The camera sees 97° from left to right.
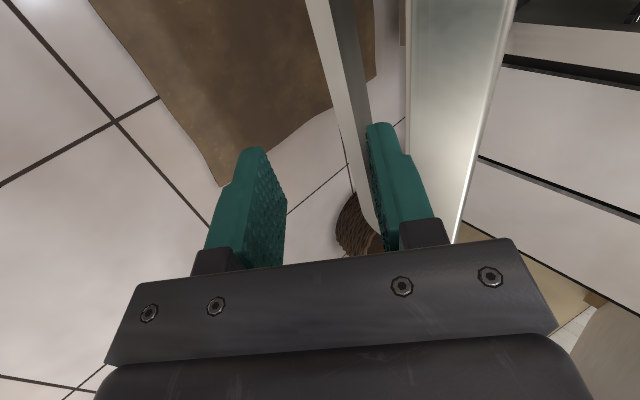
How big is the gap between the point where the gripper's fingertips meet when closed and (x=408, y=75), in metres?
0.066

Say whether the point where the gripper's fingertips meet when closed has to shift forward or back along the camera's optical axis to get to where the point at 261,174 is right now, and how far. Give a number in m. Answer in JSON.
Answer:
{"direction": "back", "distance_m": 0.019}

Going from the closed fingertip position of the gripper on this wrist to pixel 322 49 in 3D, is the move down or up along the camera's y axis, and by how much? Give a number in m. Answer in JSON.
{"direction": "up", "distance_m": 0.079}

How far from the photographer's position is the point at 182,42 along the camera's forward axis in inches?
17.20

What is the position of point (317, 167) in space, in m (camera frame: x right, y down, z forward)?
(-0.007, -0.090, 0.787)

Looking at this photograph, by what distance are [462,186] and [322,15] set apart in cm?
13.4

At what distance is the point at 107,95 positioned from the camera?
1.344 feet

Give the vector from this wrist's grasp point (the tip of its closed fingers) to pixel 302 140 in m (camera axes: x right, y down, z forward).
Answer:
(-0.044, -0.133, 0.571)

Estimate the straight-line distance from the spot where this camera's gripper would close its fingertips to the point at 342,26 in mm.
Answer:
101

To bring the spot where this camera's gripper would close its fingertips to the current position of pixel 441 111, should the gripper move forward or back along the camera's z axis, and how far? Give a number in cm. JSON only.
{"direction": "forward", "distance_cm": 1.9}

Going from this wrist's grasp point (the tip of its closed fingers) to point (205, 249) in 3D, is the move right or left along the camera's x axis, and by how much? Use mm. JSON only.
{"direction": "left", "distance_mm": 36}

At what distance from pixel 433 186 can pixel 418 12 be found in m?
0.107

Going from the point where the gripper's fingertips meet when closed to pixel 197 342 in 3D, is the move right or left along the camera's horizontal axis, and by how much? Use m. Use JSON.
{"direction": "left", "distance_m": 0.028}

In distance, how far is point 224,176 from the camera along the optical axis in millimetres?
596

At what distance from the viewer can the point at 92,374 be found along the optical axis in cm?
61.9

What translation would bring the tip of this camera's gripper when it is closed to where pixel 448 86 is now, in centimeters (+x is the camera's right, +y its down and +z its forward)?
(6.2, -4.1, 0.8)

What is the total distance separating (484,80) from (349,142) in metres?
0.111

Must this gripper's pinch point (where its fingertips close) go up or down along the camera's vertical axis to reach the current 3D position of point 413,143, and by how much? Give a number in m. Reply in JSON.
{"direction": "up", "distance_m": 0.020}

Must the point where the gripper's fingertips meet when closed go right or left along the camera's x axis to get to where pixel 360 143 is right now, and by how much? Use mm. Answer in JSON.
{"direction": "right", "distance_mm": 32}

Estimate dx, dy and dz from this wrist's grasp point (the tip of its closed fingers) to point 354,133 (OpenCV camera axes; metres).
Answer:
(0.026, -0.037, 0.088)
